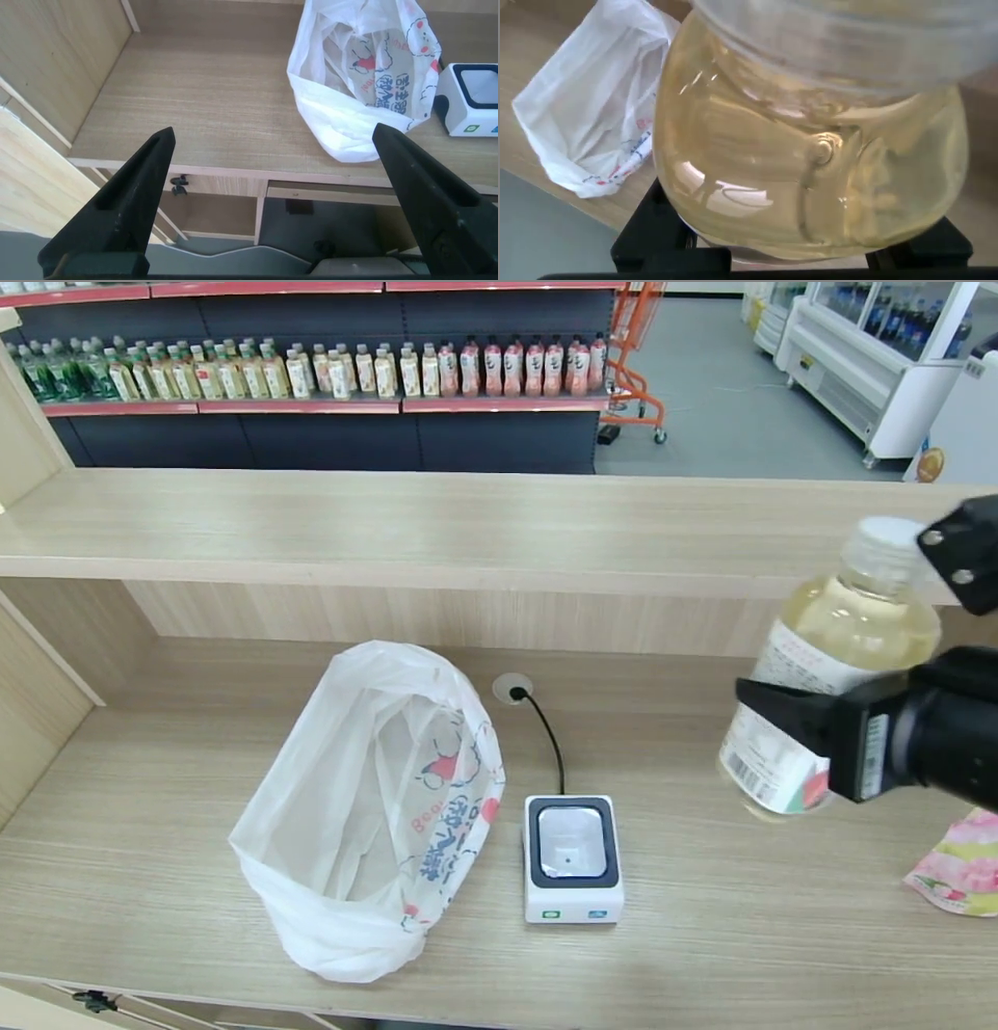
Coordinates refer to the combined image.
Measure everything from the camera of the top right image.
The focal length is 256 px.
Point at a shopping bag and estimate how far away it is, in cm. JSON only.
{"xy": [586, 133], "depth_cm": 46.5}
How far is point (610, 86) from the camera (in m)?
0.480
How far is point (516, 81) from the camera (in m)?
0.553
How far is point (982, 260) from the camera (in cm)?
37.7
